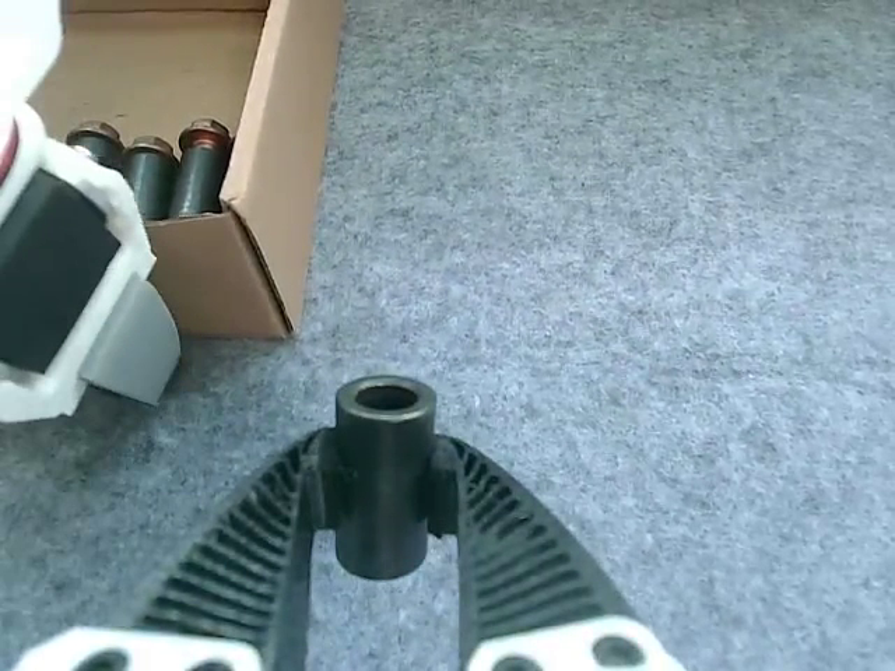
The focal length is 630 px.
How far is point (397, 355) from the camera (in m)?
0.20
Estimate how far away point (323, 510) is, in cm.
11.9
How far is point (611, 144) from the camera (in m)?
0.25
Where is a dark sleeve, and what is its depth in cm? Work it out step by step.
Location: (385, 492)
Endpoints: (377, 376), (377, 579)
Size in pixels = 579 - 376 = 203 px
Real size ≈ 4.0 cm
Depth = focal length × real size / size in pixels = 630 × 4.0 / 203 = 12.4 cm
